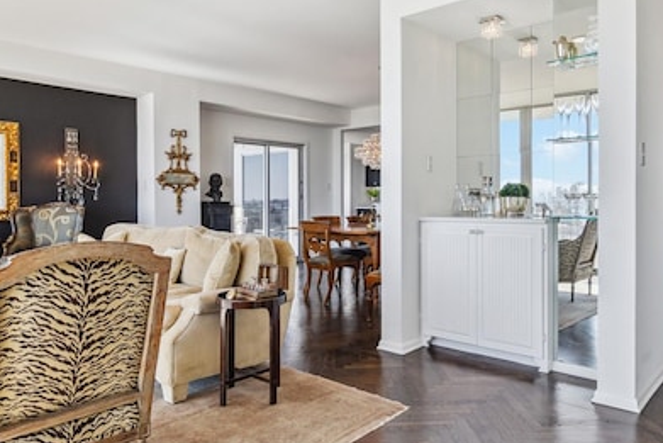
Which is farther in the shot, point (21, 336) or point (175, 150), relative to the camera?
point (175, 150)

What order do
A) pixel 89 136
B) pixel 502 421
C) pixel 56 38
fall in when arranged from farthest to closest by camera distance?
pixel 89 136 → pixel 56 38 → pixel 502 421

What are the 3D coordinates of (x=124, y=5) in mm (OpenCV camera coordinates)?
(-1697, -1774, 4518)

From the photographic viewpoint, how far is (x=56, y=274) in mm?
1711

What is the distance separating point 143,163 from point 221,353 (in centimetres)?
455

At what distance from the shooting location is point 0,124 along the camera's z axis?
5.79 m

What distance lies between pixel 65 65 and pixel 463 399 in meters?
5.35

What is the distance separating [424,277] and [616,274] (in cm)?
145

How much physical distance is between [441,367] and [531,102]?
80.0 inches

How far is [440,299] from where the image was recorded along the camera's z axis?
3936mm

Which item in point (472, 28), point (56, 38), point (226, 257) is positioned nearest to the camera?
point (226, 257)

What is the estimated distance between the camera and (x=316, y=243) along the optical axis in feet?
19.3

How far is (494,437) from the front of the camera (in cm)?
251

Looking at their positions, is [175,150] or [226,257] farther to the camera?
[175,150]

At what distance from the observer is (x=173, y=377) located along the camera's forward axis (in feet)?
9.74

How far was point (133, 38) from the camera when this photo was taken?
539cm

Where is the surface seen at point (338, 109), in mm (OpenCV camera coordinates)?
(130, -1953, 9433)

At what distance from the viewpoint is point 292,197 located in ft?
30.8

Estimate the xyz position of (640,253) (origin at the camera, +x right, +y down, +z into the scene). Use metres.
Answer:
(1.66, 0.17, 2.84)

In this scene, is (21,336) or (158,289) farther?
(158,289)

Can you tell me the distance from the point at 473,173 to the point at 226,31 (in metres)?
2.70

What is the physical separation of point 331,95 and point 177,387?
6.17m

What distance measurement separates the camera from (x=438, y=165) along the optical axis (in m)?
4.23
